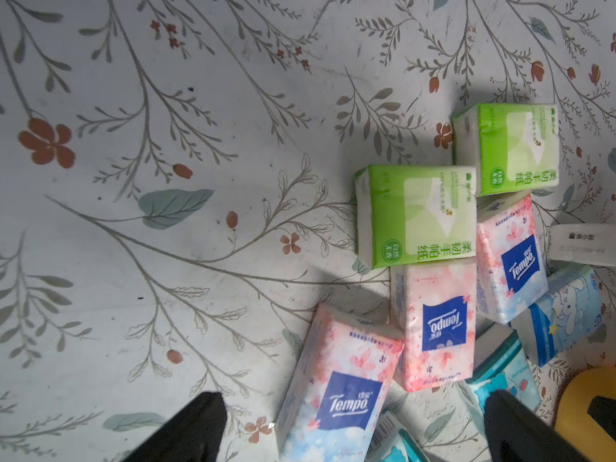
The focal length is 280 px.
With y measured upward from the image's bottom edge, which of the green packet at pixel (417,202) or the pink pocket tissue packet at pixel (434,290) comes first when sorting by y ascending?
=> The pink pocket tissue packet.
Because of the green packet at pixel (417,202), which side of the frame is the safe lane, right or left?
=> Left.
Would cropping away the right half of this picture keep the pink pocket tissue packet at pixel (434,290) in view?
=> No.
